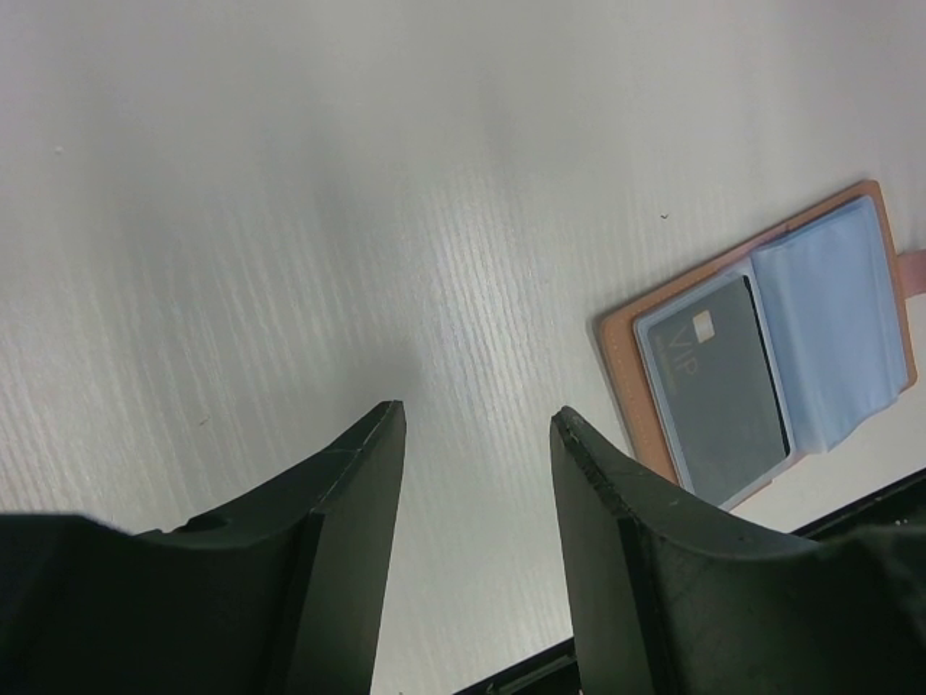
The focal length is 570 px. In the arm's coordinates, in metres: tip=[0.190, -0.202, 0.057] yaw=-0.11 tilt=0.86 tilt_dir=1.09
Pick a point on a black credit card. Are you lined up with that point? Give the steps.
Black credit card: pixel (709, 355)
Spot straight below the gripper: (425, 395)
Error right in the image ≈ 0.114 m
Error up in the image ≈ 0.010 m
Image right, in the arm's axes = (cos(yaw), sin(yaw)) = (cos(-0.11), sin(-0.11)) = (0.994, -0.110)
Image up, in the arm's axes = (-sin(yaw), cos(yaw)) = (0.110, 0.994)
Move = error right × image right + error up × image up = 0.114 × (0.994, -0.110) + 0.010 × (0.110, 0.994) = (0.114, -0.003) m
New position = tip + move = (0.190, -0.202) + (0.114, -0.003) = (0.304, -0.205) m
Distance to move = √(0.114² + (-0.003)²) = 0.114 m
Lined up (within 0.02 m)? 0.114 ≥ 0.02, so no
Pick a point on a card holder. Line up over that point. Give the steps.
Card holder: pixel (821, 274)
Spot straight below the gripper: (425, 395)
Error right in the image ≈ 0.172 m
Error up in the image ≈ 0.041 m
Image right, in the arm's axes = (cos(yaw), sin(yaw)) = (cos(-0.11), sin(-0.11)) = (0.994, -0.110)
Image up, in the arm's axes = (-sin(yaw), cos(yaw)) = (0.110, 0.994)
Move = error right × image right + error up × image up = 0.172 × (0.994, -0.110) + 0.041 × (0.110, 0.994) = (0.175, 0.022) m
New position = tip + move = (0.190, -0.202) + (0.175, 0.022) = (0.365, -0.180) m
Distance to move = √(0.175² + 0.022²) = 0.176 m
Already lined up (within 0.02 m)? 0.176 ≥ 0.02, so no
